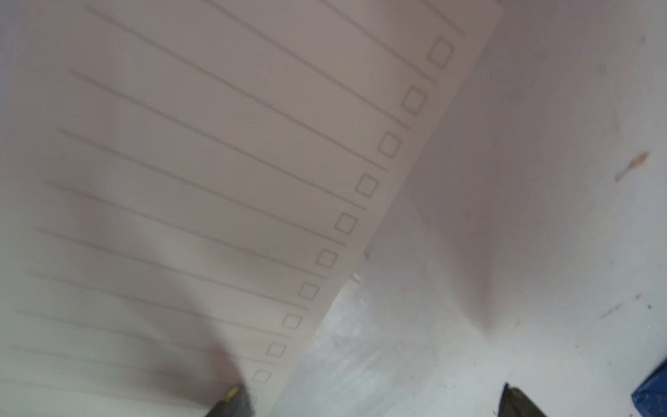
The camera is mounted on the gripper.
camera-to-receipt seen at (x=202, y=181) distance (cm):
7
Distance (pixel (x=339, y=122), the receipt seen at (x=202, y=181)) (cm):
3
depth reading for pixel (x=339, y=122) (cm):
7
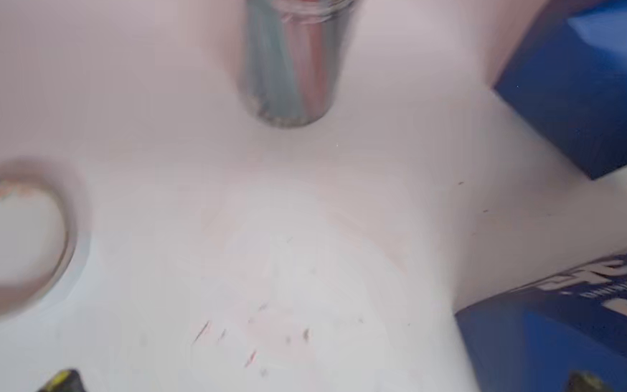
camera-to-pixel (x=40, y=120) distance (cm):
37
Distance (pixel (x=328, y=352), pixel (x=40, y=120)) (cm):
27
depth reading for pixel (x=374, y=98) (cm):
41
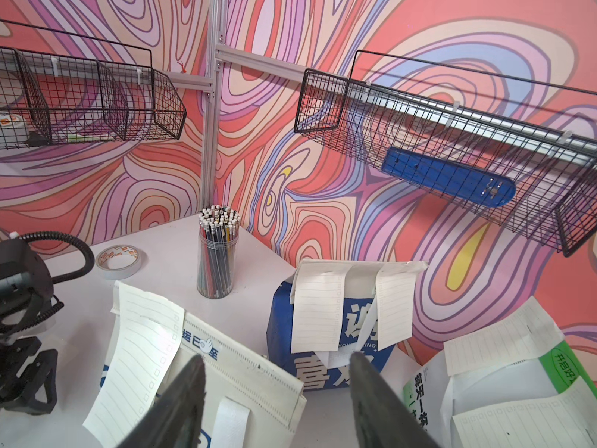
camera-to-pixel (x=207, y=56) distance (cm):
69
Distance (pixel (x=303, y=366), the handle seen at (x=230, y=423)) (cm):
23
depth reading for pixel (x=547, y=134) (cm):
36
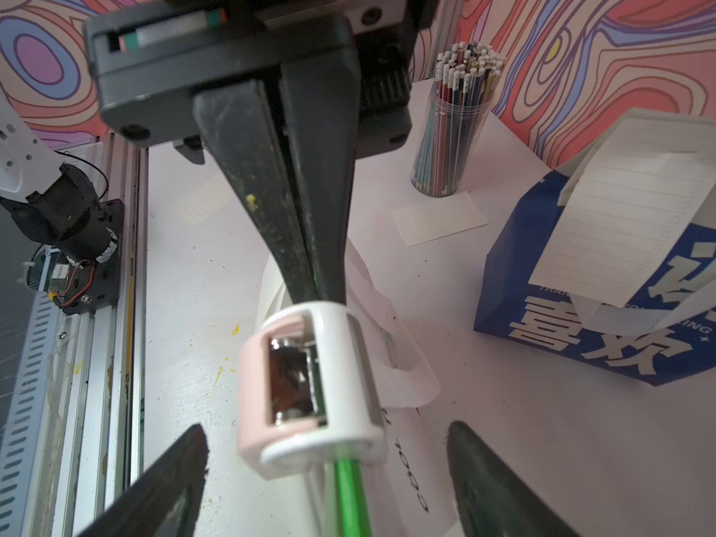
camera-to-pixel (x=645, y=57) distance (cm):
44
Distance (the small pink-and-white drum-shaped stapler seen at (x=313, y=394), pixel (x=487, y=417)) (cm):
35
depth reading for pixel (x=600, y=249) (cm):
26
